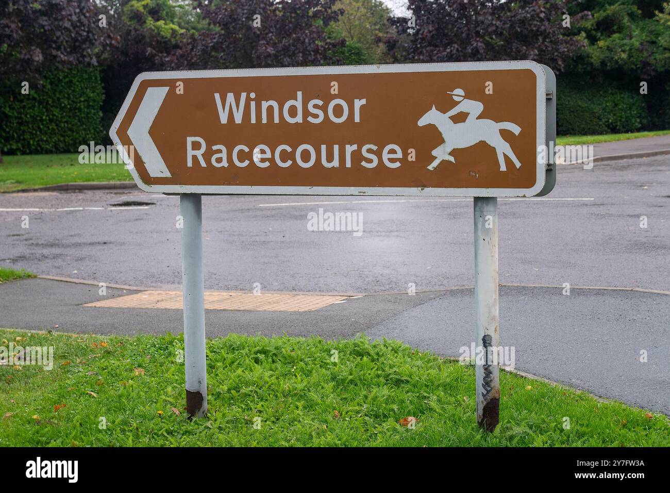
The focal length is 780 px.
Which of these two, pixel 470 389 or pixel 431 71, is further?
pixel 470 389

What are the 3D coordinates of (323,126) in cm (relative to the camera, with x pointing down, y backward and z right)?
(-55, -360, -5)

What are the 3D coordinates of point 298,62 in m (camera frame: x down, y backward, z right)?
(-5.90, -25.08, -1.17)

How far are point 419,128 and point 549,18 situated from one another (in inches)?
1004

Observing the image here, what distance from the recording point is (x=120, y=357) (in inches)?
204

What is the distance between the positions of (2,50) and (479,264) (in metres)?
21.9

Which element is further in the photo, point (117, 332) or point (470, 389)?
point (117, 332)

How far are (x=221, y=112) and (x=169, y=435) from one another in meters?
1.61

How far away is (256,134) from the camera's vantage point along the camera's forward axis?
12.1 feet

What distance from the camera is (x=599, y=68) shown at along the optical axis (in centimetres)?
3328

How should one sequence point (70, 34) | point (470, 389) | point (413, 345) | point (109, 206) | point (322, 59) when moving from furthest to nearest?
1. point (322, 59)
2. point (70, 34)
3. point (109, 206)
4. point (413, 345)
5. point (470, 389)

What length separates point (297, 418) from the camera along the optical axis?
407cm

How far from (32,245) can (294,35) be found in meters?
16.0

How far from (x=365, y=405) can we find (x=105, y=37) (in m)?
21.8

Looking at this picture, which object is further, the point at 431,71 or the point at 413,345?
the point at 413,345

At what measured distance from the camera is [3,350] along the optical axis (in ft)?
17.8

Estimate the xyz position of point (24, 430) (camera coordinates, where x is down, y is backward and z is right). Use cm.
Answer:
(93, -396, -157)

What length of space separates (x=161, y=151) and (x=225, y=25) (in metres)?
22.2

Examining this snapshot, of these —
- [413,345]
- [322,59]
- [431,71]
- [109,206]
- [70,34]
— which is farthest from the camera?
[322,59]

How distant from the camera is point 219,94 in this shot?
3.75m

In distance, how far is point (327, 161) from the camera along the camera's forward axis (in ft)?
11.8

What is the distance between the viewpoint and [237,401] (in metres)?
4.30

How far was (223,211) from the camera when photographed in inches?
535
